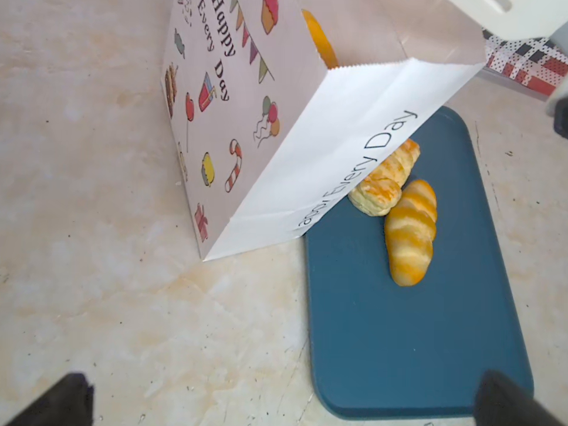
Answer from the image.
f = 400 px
How far forward of the tool tip is the white paper bag seen at (284, 127), along the tool axis?
Options: 63 mm | 29 mm | 138 mm | 302 mm
Answer: 138 mm
The croissant seen at (409, 223) — left of the gripper or not?
Options: Yes | No
Answer: No
lateral delta fingertips to the white paper bag seen at (284, 127)
Answer: right: 3 mm
in gripper frame, up/down to the white paper bag seen at (284, 127)?
Answer: up: 12 mm
